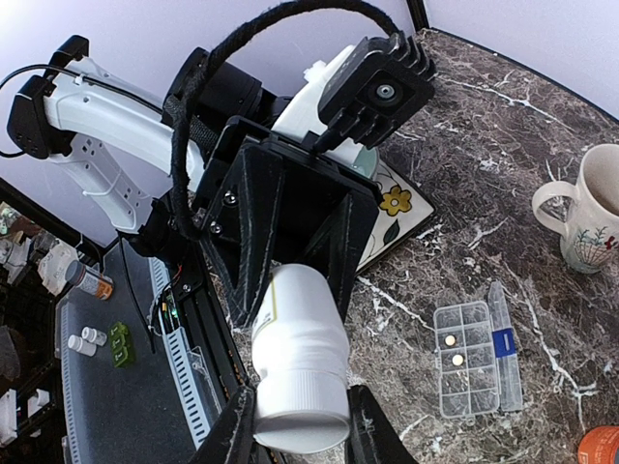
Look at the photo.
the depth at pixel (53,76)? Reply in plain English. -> About 23cm.
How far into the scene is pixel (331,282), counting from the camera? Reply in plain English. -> Maybe 15cm.
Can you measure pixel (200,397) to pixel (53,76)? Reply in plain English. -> About 45cm.
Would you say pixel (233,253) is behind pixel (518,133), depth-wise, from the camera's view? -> No.
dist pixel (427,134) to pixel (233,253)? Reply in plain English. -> 45cm or so.
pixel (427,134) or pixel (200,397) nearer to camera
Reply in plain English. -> Pixel (200,397) is closest.
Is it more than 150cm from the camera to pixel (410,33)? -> No.
